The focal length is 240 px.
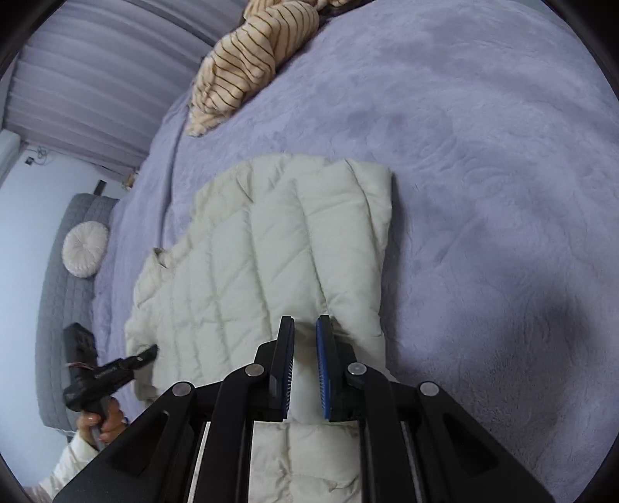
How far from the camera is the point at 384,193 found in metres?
0.120

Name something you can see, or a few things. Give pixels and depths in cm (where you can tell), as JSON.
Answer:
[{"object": "round cushion", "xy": [85, 248]}, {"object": "jacket", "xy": [263, 263], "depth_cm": 14.8}, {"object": "beige striped garment", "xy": [248, 66], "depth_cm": 28.5}]

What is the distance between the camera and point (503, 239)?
0.086m

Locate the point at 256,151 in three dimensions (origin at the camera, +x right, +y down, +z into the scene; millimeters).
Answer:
(-54, -126, 243)

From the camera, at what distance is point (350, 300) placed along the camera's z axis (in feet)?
0.376

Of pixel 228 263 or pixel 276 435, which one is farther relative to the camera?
pixel 228 263

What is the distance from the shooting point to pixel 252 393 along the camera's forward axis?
70 mm

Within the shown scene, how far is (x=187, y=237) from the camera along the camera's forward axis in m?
0.273

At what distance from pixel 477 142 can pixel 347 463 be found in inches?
7.71

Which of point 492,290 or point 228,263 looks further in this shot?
point 228,263

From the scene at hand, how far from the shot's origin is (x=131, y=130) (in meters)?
1.278

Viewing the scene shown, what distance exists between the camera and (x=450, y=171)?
0.111 meters

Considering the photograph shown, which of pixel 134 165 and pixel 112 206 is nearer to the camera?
pixel 112 206

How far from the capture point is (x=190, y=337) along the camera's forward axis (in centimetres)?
18.0

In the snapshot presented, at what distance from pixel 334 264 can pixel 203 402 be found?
0.294 ft

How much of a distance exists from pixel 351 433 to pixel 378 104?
0.226 meters

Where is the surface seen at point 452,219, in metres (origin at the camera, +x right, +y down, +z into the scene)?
(0.081, -0.024, 0.108)

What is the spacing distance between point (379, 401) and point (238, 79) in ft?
1.490
